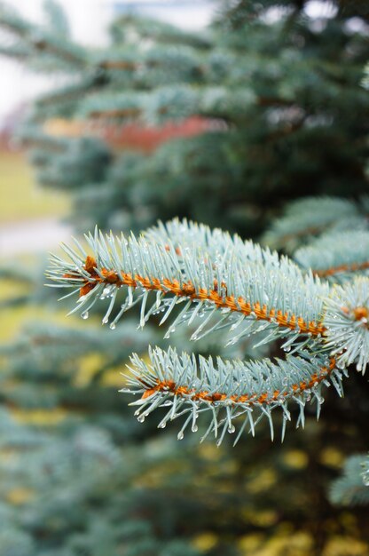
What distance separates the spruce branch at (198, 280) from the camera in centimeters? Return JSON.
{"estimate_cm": 42.4}
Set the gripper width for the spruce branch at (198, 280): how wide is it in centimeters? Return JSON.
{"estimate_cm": 5.3}
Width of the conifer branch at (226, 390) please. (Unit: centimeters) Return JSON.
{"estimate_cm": 3.8}
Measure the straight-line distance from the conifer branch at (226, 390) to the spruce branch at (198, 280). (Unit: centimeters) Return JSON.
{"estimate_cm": 5.4}
